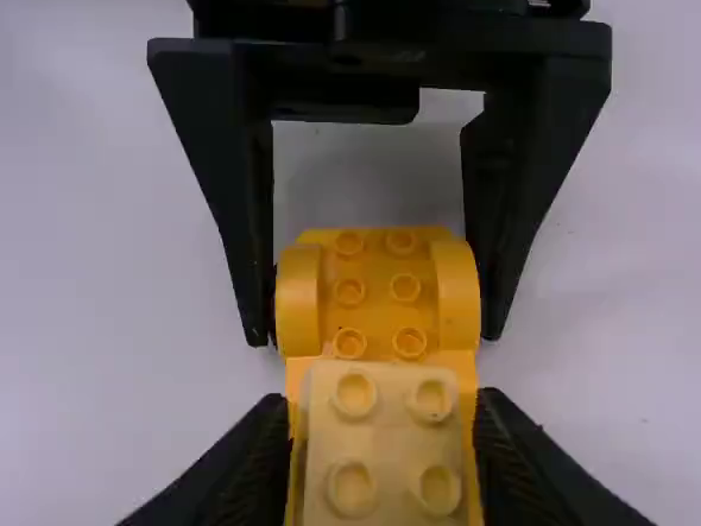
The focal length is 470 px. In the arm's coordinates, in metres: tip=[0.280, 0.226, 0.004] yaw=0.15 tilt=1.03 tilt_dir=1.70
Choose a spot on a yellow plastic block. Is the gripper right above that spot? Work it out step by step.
Yellow plastic block: at (378, 460)
Going straight down, the gripper lands at: (385, 417)
Offset right in the image ≈ -0.001 m
Offset up in the image ≈ -0.008 m
Image right, in the arm's axes = (cos(yaw), sin(yaw)) = (cos(0.15), sin(0.15)) = (0.989, 0.149)
Image up, in the arm's axes = (-sin(yaw), cos(yaw)) = (-0.149, 0.989)
Move = offset right · image right + offset up · image up = -0.001 · (0.989, 0.149) + (-0.008) · (-0.149, 0.989) = (0.000, -0.008) m
Target = tip + move = (0.280, 0.226) + (0.000, -0.008) = (0.280, 0.218) m
Distance to move = √(0.000² + (-0.008)²) = 0.008 m
Lined up (within 0.02 m)? 0.008 < 0.02, so yes
